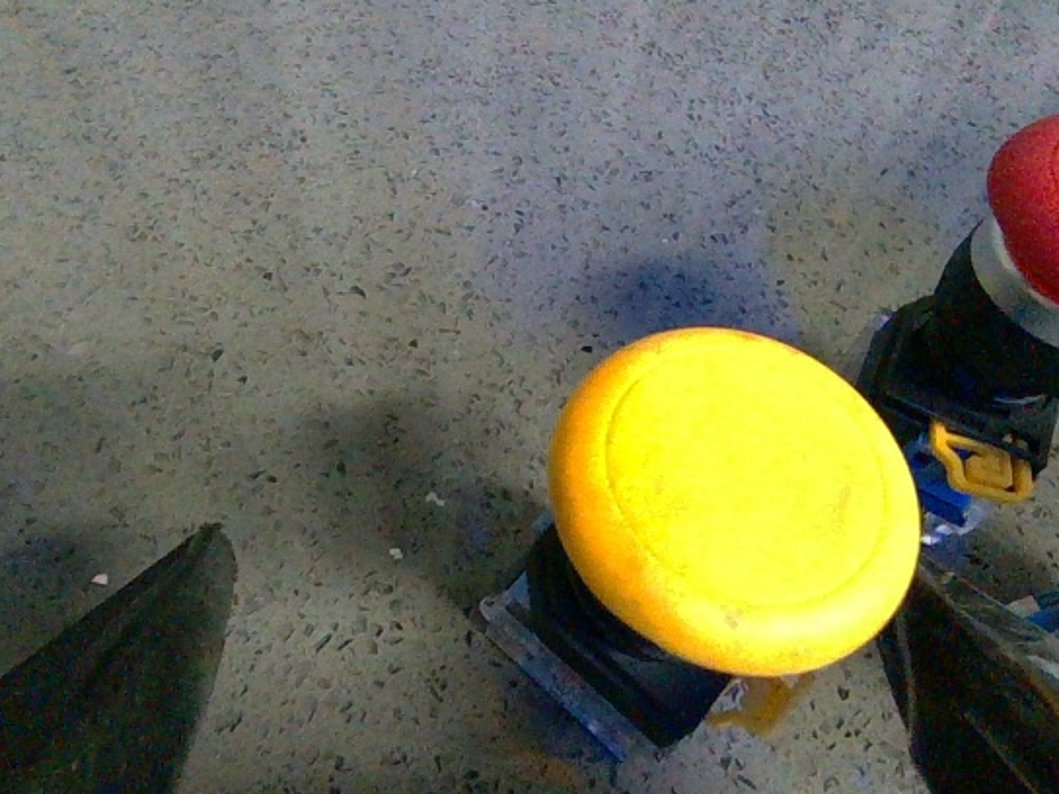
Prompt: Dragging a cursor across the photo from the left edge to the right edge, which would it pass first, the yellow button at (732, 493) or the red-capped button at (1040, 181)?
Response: The yellow button

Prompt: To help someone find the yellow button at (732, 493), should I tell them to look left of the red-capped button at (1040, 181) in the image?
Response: Yes

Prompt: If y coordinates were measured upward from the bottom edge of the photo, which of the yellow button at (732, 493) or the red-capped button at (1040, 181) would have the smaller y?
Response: The yellow button

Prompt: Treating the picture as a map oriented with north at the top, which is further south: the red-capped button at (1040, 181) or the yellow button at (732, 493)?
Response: The yellow button

